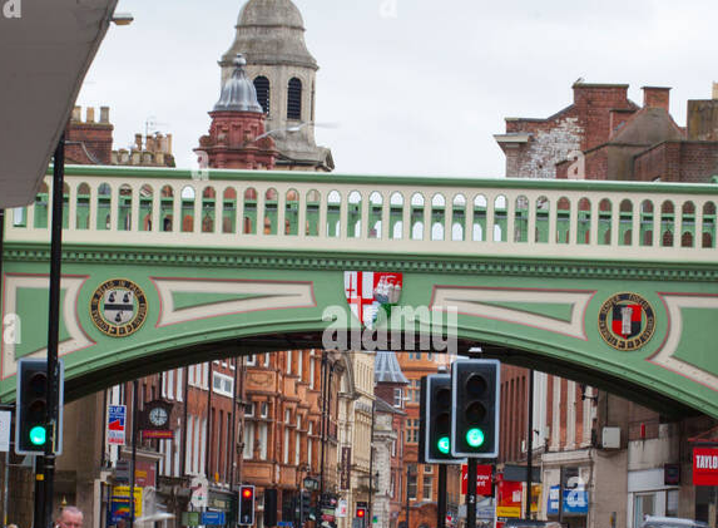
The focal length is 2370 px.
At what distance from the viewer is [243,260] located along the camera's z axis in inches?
1957

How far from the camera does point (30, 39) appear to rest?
982 cm

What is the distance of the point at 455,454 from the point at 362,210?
24.3m

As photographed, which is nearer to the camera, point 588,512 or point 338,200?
point 338,200

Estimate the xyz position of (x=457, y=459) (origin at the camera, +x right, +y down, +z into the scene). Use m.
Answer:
(1.09, 2.16, 26.13)

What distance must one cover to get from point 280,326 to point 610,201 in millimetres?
7657

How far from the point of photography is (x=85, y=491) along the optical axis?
68.1 m

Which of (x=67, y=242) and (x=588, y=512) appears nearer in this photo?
(x=67, y=242)

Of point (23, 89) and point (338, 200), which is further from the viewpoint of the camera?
point (338, 200)

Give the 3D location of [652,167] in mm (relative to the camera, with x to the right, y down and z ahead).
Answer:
(8369, -2751, 67823)

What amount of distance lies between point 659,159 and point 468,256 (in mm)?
18562

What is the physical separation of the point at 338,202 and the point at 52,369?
23071mm

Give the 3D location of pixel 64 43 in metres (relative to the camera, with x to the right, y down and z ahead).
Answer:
(-1.21, -0.91, 9.84)

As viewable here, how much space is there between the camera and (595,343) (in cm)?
5048

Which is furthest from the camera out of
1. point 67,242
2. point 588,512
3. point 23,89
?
point 588,512

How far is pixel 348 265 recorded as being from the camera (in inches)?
1948

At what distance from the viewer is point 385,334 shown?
50.8 m

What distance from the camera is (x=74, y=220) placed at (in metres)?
49.7

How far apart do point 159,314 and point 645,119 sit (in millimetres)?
29000

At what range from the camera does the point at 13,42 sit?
389 inches

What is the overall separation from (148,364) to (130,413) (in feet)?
74.0

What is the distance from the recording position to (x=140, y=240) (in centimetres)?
4947

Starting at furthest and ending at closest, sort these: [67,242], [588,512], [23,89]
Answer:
[588,512] > [67,242] > [23,89]
